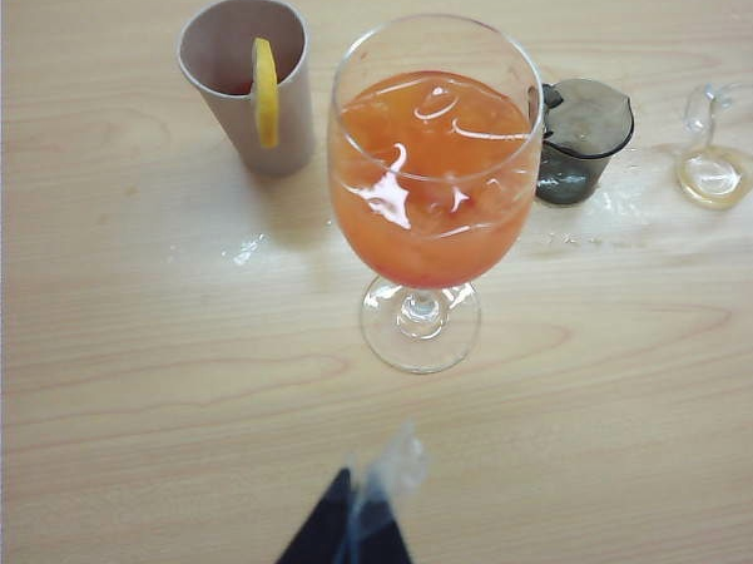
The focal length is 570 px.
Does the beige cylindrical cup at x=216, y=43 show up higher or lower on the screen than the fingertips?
higher
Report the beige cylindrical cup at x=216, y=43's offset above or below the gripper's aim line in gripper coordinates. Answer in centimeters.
2.9 up
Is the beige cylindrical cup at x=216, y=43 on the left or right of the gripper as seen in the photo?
left
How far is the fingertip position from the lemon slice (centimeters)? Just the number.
23.0
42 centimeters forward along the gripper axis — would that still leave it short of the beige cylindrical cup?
no
